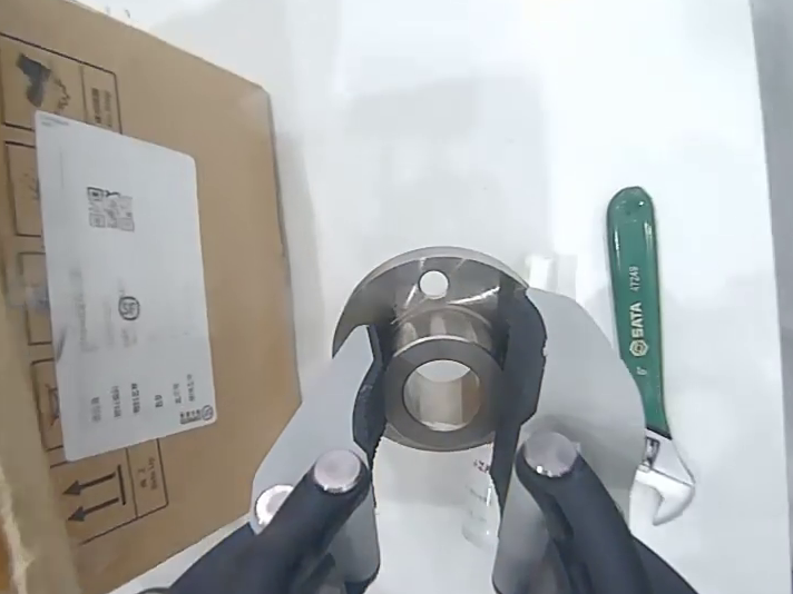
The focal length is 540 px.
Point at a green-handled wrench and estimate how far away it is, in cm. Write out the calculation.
Pixel: (664, 471)
Edge pixels: (622, 189), (671, 518)
Span in pixels = sqrt((671 - 622)^2 + (518 - 189)^2) = 333 px
Actual span: about 15.2 cm
Depth = focal length * actual span / span in pixels = 540 * 15.2 / 333 = 24.6 cm
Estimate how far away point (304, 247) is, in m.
0.32
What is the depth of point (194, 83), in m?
0.25
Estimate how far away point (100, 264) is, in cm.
19.9
